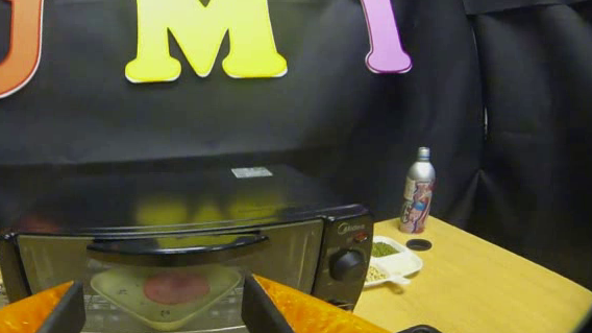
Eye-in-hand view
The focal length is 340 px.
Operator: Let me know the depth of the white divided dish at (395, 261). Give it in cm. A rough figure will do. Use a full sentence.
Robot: Looking through the camera, the white divided dish at (395, 261) is about 54 cm away.
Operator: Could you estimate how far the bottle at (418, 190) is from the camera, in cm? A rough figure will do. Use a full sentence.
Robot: The range from the camera to the bottle at (418, 190) is 70 cm.
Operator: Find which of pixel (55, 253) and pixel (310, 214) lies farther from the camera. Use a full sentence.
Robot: Of the two, pixel (55, 253) and pixel (310, 214), the farther is pixel (310, 214).
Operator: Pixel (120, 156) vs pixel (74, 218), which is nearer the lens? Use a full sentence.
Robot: Of pixel (120, 156) and pixel (74, 218), the one in front from the camera's view is pixel (74, 218).
